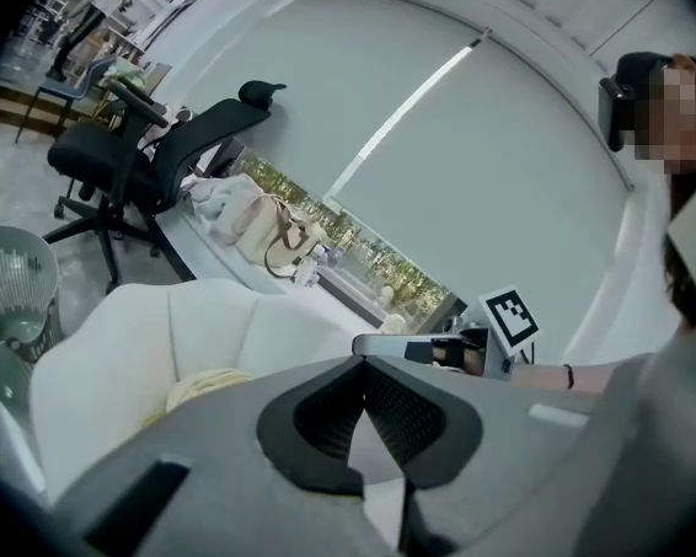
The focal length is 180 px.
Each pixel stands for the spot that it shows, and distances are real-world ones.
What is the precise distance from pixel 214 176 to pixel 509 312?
1.510 metres

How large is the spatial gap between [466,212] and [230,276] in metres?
1.126

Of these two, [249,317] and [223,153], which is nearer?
[249,317]

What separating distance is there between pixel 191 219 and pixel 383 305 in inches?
49.22

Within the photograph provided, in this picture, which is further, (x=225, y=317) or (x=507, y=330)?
(x=225, y=317)

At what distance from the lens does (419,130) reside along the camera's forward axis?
0.709m

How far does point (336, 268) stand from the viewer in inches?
50.35

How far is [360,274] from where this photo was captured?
1341mm

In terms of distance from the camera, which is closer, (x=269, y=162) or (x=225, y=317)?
(x=225, y=317)

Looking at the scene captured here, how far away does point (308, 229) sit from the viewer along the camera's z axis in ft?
2.997

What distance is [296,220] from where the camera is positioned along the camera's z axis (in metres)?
0.856

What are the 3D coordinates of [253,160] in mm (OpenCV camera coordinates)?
(-648, -781, 1049)

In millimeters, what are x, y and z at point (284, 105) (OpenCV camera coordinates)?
(-381, -971, 781)

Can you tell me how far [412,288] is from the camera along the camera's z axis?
4.177ft

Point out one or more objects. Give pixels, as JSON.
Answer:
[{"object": "black office chair", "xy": [129, 156]}, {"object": "garment", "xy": [208, 387]}]

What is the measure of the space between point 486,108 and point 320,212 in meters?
1.220

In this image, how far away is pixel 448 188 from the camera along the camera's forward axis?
738mm

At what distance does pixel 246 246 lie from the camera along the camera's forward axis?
0.697m
